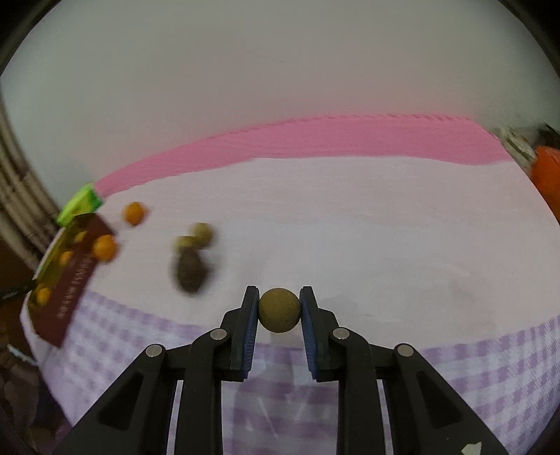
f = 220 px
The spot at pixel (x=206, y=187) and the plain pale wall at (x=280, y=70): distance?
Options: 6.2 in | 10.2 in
10.2 in
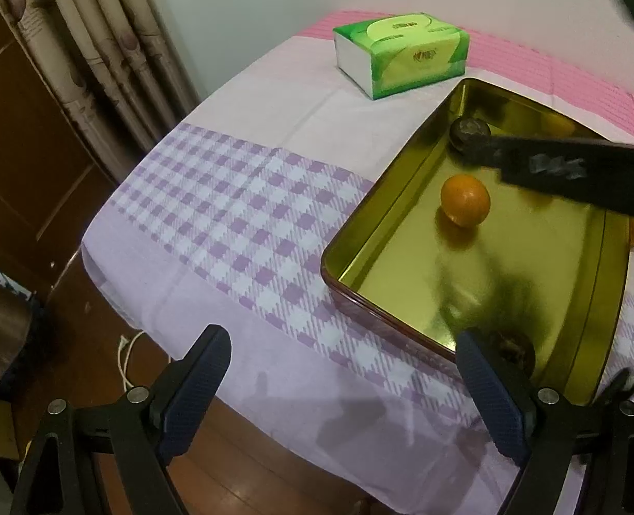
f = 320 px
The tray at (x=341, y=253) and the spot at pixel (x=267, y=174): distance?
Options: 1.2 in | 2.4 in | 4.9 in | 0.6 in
4.9 in
